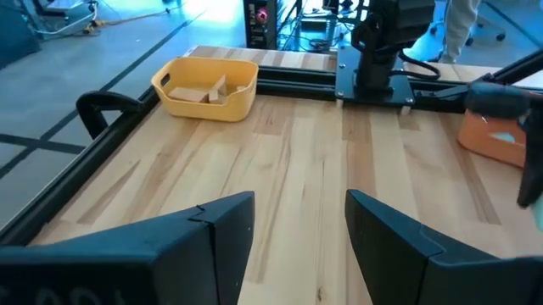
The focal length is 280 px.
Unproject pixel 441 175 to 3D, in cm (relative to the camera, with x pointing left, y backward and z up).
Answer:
(-21.4, -34.9, -2.6)

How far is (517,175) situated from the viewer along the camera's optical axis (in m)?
0.348

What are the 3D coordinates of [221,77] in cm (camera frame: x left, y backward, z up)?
(9.1, -46.9, 13.3)

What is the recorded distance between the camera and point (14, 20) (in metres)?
2.410

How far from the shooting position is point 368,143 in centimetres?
39.4

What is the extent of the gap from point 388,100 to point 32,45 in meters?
3.400

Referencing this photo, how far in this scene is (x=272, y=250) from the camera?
0.912 ft

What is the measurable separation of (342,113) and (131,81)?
2207 mm

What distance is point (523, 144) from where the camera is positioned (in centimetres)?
34.0

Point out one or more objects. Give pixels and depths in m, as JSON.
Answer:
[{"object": "black frame rail", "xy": [123, 128], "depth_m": 0.405}, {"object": "yellow tray", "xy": [242, 101], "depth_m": 0.409}]

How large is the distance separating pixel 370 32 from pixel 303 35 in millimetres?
2201

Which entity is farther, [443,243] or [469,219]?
[469,219]

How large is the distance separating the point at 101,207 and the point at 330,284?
267 millimetres

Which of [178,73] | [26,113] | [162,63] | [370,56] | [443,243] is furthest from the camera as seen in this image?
[162,63]

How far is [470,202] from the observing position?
0.318 m

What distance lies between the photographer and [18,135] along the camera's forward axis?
1712mm

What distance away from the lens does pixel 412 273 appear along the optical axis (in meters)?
0.063

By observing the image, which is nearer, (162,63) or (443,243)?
(443,243)
